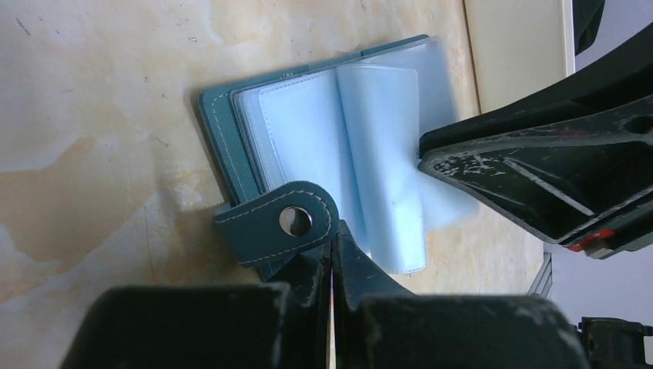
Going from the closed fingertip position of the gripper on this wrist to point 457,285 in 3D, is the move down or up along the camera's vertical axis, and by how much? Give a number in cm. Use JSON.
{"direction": "down", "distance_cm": 7.4}

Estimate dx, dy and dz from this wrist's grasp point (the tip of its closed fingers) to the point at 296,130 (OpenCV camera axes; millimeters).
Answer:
(-15, -42, -11)

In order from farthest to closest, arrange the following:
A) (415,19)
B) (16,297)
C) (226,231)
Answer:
(415,19) > (226,231) > (16,297)

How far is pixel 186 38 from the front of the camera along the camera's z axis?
113mm

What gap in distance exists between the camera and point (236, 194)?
0.121m

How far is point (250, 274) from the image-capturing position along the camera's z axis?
13.1cm

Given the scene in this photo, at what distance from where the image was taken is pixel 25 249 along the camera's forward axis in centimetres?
8.1

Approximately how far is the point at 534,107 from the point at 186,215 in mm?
148

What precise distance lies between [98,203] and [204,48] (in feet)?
0.206

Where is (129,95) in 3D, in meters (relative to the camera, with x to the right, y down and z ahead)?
(-0.061, -0.027, 0.099)

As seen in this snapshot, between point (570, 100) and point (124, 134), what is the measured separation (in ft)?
0.554

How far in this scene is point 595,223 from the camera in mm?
148

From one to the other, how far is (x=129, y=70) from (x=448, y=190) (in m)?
0.155

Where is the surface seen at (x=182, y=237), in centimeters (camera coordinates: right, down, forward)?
(-5.0, 1.8, 11.1)

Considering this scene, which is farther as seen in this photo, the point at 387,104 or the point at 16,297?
the point at 387,104

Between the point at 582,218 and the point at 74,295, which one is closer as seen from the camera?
the point at 74,295

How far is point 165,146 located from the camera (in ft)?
0.351

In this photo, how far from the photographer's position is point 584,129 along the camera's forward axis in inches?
5.07

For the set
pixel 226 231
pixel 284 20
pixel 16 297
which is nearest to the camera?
pixel 16 297

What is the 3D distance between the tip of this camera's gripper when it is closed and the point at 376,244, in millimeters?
25

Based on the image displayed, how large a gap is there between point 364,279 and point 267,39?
0.108 metres

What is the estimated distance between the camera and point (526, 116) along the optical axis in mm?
145

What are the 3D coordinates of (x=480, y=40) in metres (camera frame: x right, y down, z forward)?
(0.149, -0.144, 0.330)

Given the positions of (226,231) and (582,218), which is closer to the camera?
(226,231)

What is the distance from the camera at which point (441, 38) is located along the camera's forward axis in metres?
0.285

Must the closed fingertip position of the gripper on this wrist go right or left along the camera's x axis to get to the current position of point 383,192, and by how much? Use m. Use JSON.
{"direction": "right", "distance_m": 0.024}
